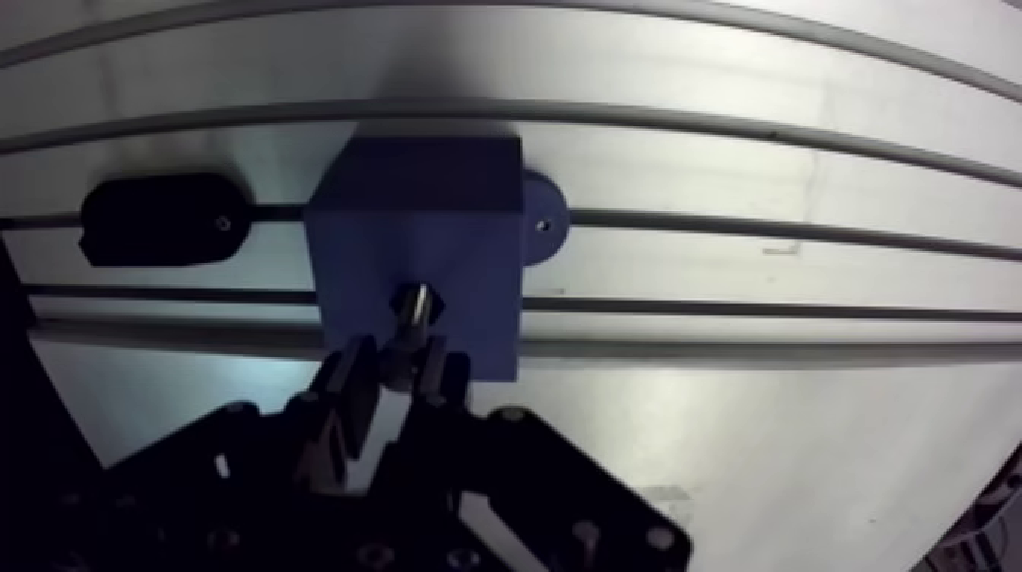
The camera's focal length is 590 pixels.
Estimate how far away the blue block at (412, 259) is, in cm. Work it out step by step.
Physical span: about 7.3 cm
Endpoints: (312, 259), (522, 259)
Span in pixels = 522 - 312 = 210 px
Distance from the camera = focal length * physical span / span in pixels = 590 * 7.3 / 210 = 20.5 cm
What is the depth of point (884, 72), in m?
0.21
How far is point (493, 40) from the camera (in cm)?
21.6
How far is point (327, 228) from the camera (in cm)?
18.9
